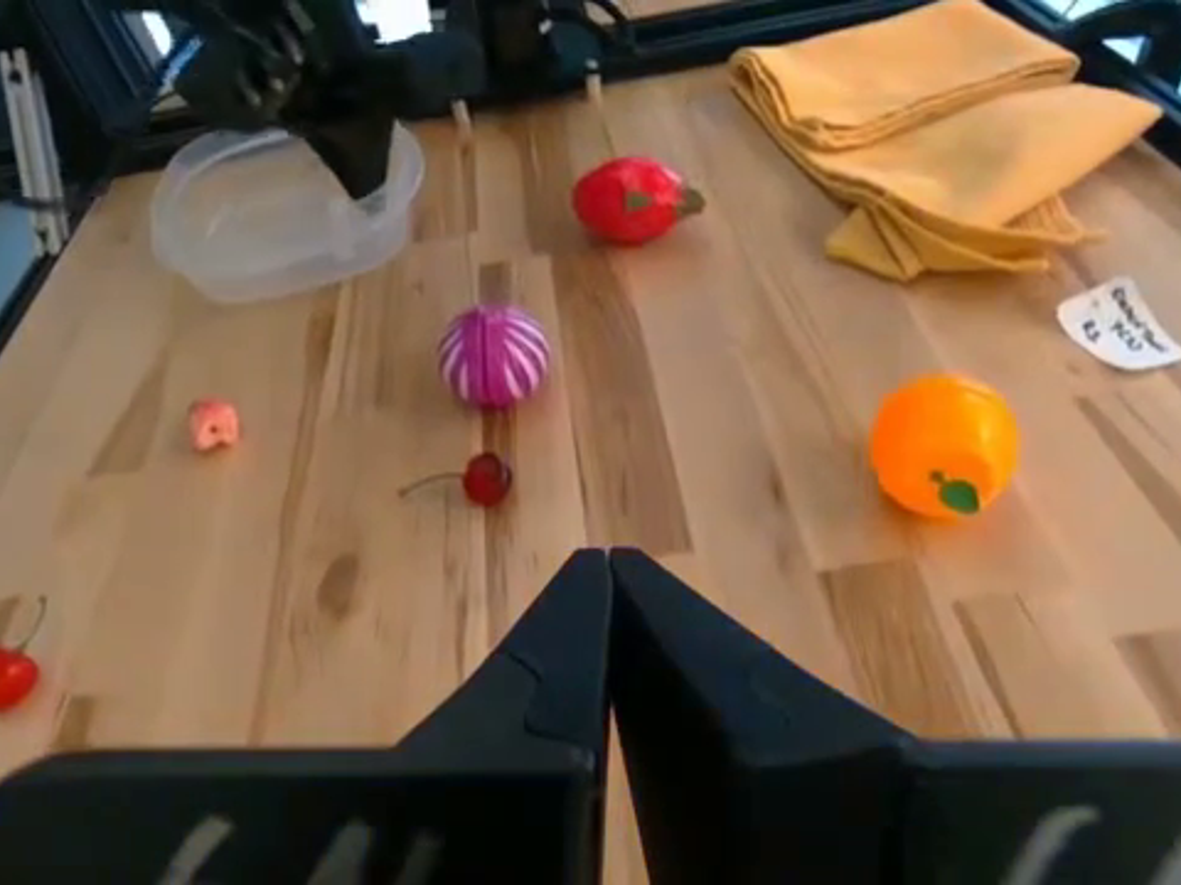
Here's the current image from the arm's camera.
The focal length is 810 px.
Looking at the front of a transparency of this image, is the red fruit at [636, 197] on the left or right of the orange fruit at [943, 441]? Left.
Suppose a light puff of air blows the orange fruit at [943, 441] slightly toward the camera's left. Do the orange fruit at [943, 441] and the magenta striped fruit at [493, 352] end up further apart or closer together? Closer together.
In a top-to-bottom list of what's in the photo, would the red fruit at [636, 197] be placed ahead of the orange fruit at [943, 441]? Yes.
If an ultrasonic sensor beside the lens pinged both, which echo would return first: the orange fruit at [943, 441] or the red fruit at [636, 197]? The orange fruit.
